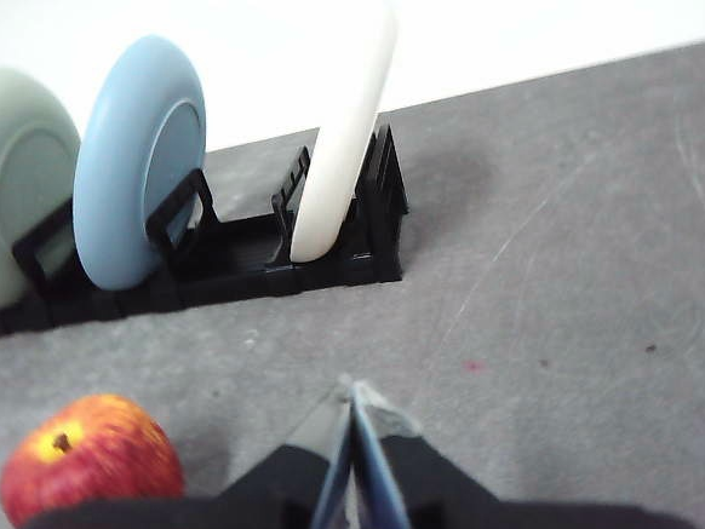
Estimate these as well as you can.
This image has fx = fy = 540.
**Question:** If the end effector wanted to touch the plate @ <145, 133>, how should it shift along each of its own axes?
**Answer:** left: 13.6 centimeters, up: 3.7 centimeters, forward: 26.0 centimeters

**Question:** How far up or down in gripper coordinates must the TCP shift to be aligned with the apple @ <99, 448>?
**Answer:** down: 7.6 centimeters

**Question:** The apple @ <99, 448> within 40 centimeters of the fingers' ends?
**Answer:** yes

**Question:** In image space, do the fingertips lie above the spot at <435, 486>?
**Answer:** yes

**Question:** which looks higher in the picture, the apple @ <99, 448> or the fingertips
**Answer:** the fingertips

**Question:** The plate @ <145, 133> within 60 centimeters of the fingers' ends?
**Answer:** yes

